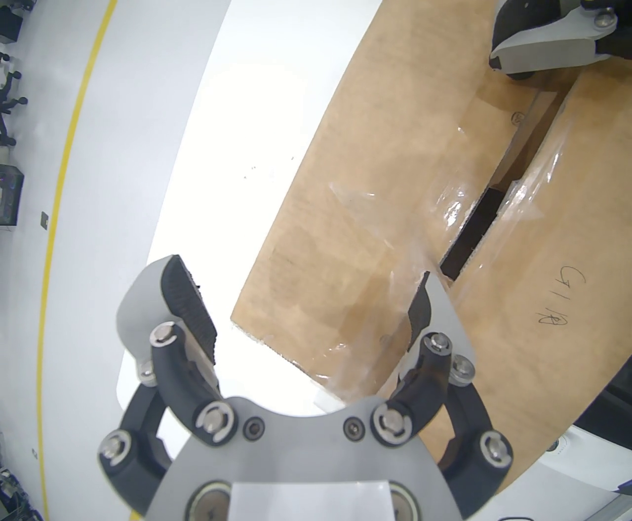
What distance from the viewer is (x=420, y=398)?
6.5 cm

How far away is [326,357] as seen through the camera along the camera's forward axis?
181 mm

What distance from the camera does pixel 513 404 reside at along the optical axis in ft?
0.46

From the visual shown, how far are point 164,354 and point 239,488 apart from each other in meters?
0.04

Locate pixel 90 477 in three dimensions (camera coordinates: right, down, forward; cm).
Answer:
(-190.6, 188.3, 181.0)

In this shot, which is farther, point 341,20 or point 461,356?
point 341,20

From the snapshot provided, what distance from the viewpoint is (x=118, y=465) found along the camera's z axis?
0.186ft

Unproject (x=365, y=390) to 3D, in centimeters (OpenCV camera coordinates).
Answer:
(4.3, 9.6, 17.4)

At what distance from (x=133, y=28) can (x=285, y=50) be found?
1689 millimetres

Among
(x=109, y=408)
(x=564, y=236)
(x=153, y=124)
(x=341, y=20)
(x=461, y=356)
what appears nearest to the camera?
(x=461, y=356)

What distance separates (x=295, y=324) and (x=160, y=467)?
0.424 feet

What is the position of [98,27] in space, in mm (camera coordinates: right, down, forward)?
(-1356, -1520, 1320)

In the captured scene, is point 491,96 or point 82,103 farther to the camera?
point 82,103

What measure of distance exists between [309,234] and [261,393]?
0.35 meters

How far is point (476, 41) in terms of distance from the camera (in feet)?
0.43

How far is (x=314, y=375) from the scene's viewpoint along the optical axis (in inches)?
7.34

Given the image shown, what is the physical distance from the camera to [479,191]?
0.456 ft

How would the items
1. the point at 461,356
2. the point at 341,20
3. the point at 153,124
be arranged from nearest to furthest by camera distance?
the point at 461,356, the point at 341,20, the point at 153,124

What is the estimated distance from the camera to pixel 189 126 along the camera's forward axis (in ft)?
1.29

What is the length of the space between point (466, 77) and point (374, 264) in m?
0.13

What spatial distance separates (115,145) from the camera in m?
1.33

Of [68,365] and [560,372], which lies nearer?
[560,372]

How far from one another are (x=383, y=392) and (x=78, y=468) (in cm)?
325.2
